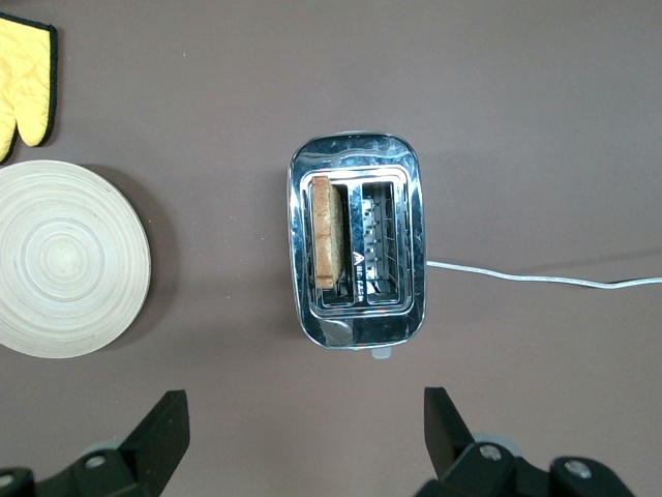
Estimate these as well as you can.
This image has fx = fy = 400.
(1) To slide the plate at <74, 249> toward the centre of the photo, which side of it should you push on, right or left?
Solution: Left
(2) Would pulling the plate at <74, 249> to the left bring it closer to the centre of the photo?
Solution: No
